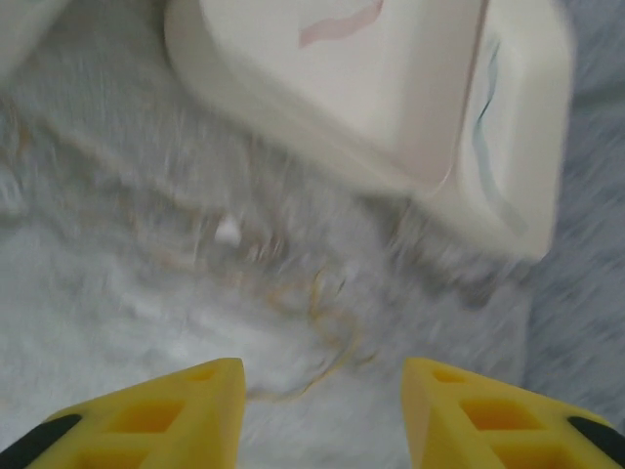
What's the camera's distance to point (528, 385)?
Close to 0.688 meters.

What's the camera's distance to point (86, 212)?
Close to 0.227 meters.

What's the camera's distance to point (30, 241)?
Close to 0.209 meters.

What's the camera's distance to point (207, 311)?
Close to 0.277 meters.

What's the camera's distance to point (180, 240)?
Close to 0.264 meters.

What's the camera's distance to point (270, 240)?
Close to 0.312 meters.

